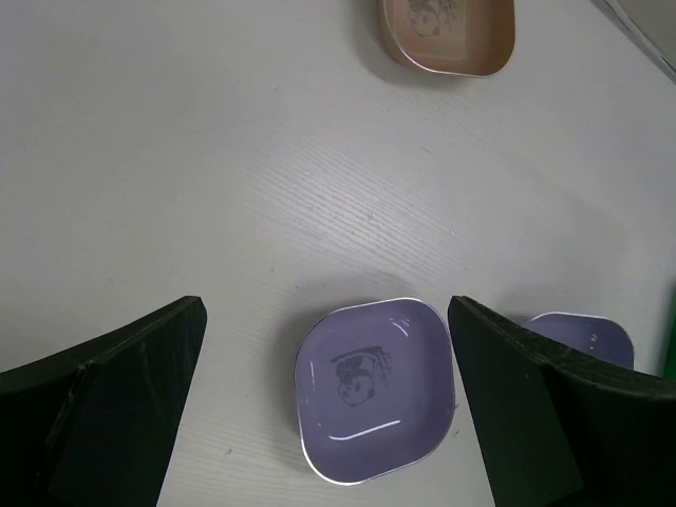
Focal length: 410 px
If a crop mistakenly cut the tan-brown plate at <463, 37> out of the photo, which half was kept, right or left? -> left
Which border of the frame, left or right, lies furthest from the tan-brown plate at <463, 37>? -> left
